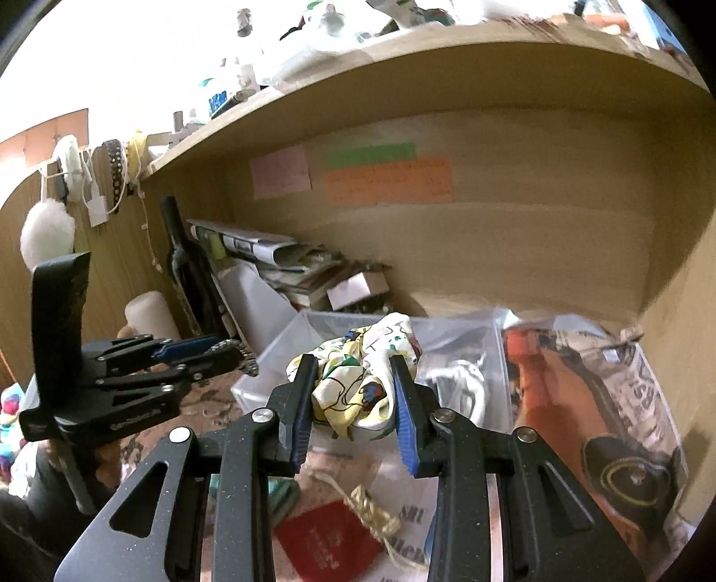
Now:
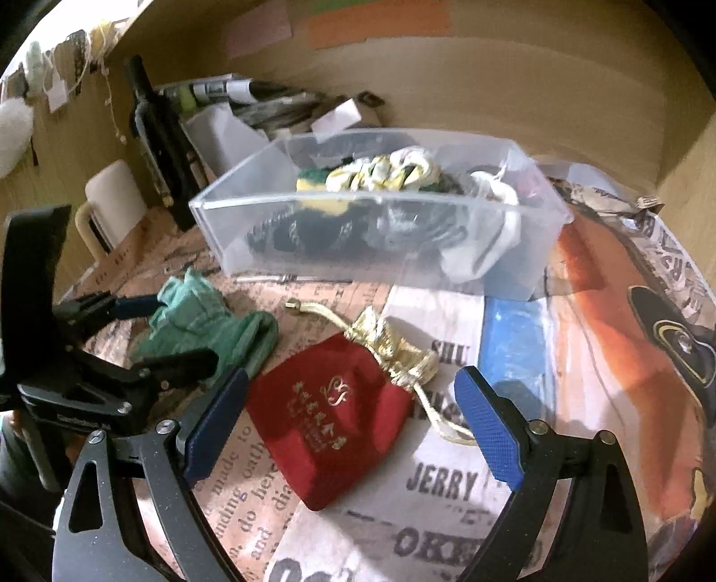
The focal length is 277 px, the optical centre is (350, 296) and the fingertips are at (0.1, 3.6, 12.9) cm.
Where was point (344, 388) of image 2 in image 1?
[340, 537]
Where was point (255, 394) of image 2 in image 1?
[284, 531]
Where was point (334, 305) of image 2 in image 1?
[338, 475]
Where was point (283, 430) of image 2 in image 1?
[302, 555]
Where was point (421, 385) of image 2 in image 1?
[388, 536]
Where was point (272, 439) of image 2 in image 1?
[294, 558]
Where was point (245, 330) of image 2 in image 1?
[279, 489]
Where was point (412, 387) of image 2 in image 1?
[382, 539]
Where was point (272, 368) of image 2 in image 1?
[295, 515]
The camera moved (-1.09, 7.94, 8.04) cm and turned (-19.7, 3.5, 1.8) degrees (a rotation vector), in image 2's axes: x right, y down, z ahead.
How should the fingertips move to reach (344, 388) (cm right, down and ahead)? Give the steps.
In image 1: (340, 537)
Lens distortion: too large to triangulate
Estimated depth: about 12.1 cm
Right of the camera: about -0.3 cm
Down from the camera: about 4.2 cm
From the fingertips = (right, down, depth) - fingertips = (-0.3, 4.2, 12.1) - (0.1, 3.6, 12.9) = (-0.4, 0.6, -0.8) cm
If I closed now, would that point be between the fingertips? yes
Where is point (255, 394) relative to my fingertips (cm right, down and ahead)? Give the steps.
In image 1: (284, 531)
Lens distortion: too large to triangulate
Estimated depth: about 13.4 cm
Right of the camera: about -5.1 cm
Down from the camera: about 5.2 cm
From the fingertips = (right, down, depth) - fingertips = (-5.1, 5.2, 13.4) - (0.1, 3.6, 12.9) = (-5.2, 1.6, 0.5) cm
If I closed now, would that point be between the fingertips? no
